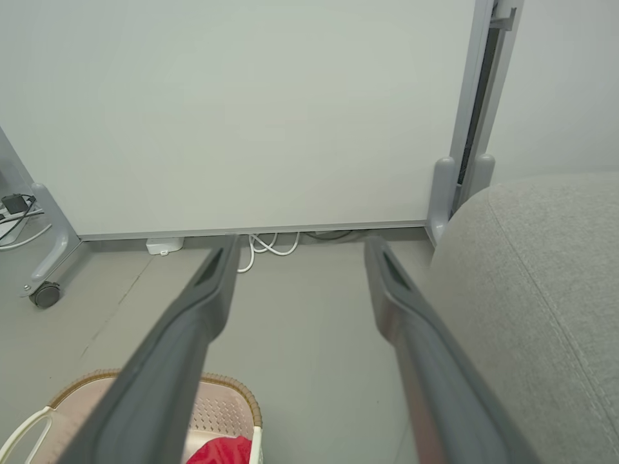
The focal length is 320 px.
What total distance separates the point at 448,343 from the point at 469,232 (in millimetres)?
335

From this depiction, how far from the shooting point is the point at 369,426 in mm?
491

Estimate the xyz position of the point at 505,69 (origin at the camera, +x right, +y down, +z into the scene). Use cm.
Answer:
(34.9, -29.0, 54.8)

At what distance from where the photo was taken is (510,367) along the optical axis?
24.9cm

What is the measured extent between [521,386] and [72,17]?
2.667 feet

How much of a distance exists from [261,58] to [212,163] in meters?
0.24

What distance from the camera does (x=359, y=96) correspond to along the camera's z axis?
590 mm

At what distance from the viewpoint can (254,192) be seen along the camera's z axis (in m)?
0.73

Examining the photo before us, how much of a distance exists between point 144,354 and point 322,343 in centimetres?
58.3

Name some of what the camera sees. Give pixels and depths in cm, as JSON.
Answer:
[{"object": "basket", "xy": [224, 402], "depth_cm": 42.0}, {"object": "seat", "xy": [590, 290], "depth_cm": 23.4}]

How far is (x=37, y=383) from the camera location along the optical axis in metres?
0.59

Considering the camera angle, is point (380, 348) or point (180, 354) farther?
point (380, 348)

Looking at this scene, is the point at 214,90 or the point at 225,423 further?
the point at 214,90

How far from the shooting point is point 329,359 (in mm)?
584

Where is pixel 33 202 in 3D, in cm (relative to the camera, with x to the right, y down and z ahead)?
(-103.7, -11.0, 113.6)

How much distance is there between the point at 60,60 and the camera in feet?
1.86

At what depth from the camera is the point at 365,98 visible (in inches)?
23.31

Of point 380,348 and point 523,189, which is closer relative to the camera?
point 523,189
